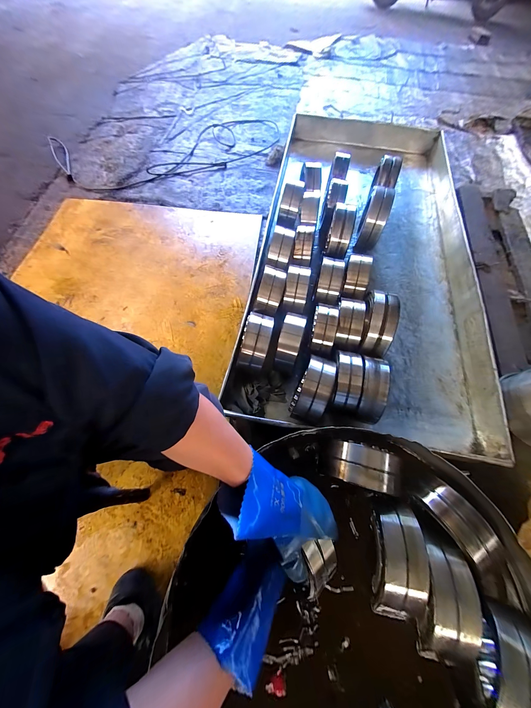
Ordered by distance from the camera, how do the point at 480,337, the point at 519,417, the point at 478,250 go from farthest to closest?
the point at 478,250 → the point at 480,337 → the point at 519,417

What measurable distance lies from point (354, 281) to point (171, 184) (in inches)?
42.58

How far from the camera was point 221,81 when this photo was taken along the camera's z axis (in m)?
1.586

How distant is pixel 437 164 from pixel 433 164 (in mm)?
25

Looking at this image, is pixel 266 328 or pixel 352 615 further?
pixel 266 328

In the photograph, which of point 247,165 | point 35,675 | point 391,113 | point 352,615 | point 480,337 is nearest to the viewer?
point 35,675

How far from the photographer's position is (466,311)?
2.424 ft

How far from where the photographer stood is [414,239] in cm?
91.7

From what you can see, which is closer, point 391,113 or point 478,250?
point 478,250

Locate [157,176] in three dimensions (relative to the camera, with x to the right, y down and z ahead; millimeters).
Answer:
(-538, -886, 1202)

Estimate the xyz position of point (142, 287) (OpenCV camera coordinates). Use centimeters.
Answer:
(-49.5, -26.5, 96.5)

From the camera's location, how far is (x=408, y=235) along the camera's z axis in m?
0.932

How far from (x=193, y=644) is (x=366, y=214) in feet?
3.352

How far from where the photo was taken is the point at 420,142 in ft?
3.418

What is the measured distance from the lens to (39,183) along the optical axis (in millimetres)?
1143

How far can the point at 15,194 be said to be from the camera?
45.76 inches

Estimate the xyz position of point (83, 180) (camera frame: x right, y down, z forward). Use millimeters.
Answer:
(-891, -848, 1178)

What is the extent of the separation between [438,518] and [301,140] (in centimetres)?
146.8

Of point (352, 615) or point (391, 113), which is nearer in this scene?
point (352, 615)

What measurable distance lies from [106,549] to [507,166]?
7.376 ft

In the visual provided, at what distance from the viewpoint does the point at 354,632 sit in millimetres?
366

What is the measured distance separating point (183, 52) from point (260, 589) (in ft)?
9.581

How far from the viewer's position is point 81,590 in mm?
582
